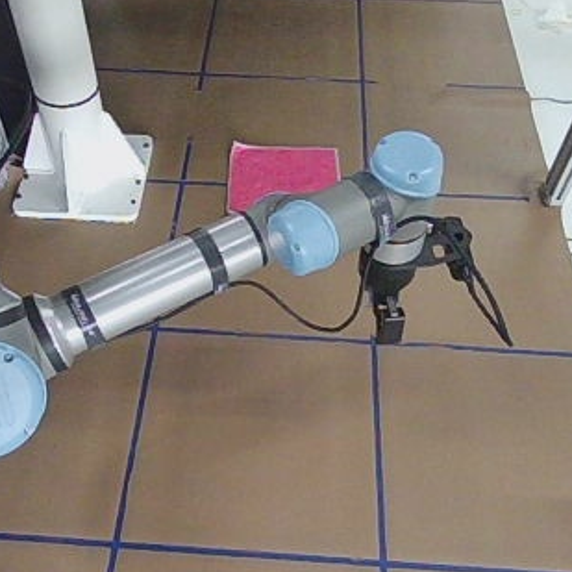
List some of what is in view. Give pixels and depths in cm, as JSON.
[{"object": "white mounting post", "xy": [78, 163], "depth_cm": 136.0}, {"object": "crumpled white tissue", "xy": [550, 19], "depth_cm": 204.0}]
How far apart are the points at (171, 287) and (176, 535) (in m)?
0.423
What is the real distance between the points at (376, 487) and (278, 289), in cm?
43.2
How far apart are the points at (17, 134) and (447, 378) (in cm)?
97.4
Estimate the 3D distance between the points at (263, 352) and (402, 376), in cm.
24.8
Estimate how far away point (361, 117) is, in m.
1.620
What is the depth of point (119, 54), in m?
1.771
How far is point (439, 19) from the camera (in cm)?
186.6
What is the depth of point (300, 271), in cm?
72.7
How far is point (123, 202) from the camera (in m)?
1.425
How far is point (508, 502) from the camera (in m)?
1.063
